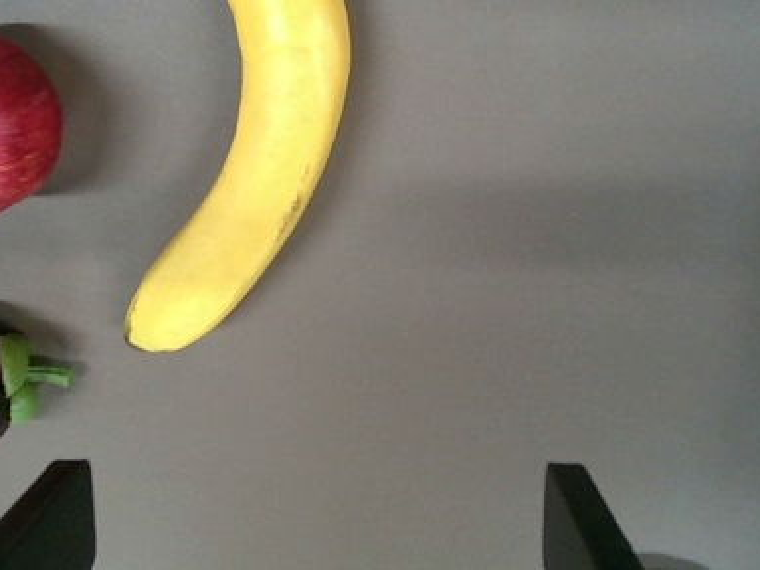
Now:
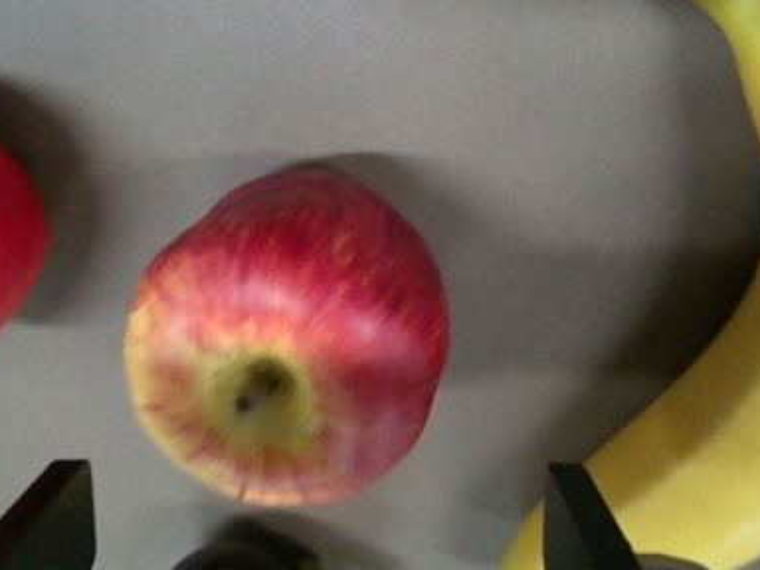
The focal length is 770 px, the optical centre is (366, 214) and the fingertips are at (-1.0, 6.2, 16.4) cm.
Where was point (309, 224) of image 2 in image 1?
out of view
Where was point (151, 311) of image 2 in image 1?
out of view
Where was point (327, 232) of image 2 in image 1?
out of view
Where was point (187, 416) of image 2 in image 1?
out of view
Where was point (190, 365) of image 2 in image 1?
out of view
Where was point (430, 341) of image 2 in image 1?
[12, 113]
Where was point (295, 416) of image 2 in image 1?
out of view
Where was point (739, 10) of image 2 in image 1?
out of view
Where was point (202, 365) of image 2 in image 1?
out of view
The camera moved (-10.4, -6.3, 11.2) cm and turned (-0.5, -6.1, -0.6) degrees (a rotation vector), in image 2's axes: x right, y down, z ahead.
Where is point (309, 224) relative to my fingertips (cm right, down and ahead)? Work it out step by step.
Match in image 1: out of view, so can't triangulate
Depth by eye ≈ 15.7 cm
Right of the camera = (x - centre x) · depth / focal length = (309 - 366) · 15.7 / 770 = -1.2 cm
Down from the camera = (y - centre y) · depth / focal length = (224 - 214) · 15.7 / 770 = 0.2 cm
From the fingertips = (right, down, depth) - fingertips = (-1.2, 0.2, 15.7) - (-1.0, 6.2, 16.4) = (-0.2, -6.0, -0.7) cm
If I closed now, would that point be between the fingertips? no
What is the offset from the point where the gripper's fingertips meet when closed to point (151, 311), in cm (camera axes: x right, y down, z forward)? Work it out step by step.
Match in image 1: out of view, so can't triangulate
Depth by eye ≈ 15.8 cm
Right of the camera = (x - centre x) · depth / focal length = (151 - 366) · 15.8 / 770 = -4.4 cm
Down from the camera = (y - centre y) · depth / focal length = (311 - 214) · 15.8 / 770 = 2.0 cm
From the fingertips = (right, down, depth) - fingertips = (-4.4, 2.0, 15.8) - (-1.0, 6.2, 16.4) = (-3.4, -4.2, -0.6) cm
If I closed now, would that point be between the fingertips? no
